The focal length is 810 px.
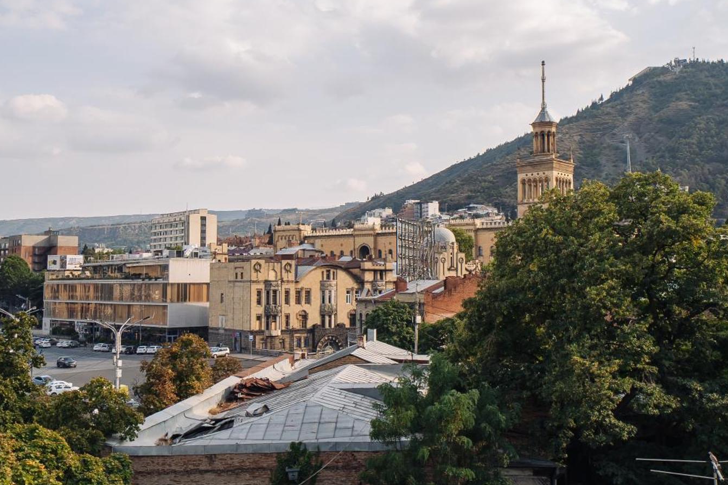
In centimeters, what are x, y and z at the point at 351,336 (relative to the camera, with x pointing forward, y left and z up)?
(6753, 106, -783)

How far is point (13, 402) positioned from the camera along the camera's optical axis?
18.9 meters

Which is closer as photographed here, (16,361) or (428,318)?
(16,361)

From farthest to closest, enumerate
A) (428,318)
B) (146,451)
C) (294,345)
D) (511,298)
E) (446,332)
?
1. (294,345)
2. (428,318)
3. (446,332)
4. (511,298)
5. (146,451)

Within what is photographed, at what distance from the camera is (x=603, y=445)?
18275 millimetres

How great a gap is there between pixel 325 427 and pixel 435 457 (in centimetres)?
336

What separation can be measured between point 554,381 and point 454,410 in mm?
3341

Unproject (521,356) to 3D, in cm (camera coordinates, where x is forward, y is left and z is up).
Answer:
(2179, -421, -305)

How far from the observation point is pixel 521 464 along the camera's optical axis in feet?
62.1

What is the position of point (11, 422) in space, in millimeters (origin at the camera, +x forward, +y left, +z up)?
(17891, 7746, -3959)

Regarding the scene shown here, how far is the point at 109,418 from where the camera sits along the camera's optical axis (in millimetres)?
18594

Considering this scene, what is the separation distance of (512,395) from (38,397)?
38.1 feet

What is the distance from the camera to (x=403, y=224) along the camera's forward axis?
6405 centimetres

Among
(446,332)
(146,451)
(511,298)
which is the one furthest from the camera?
(446,332)

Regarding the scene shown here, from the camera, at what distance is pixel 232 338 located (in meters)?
76.5

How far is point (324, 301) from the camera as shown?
3077 inches

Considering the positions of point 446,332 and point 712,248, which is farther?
point 446,332

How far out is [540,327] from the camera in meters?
21.2

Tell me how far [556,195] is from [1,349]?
579 inches

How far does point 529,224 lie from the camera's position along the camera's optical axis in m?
22.1

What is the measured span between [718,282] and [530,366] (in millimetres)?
4983

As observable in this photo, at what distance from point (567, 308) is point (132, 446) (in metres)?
10.6
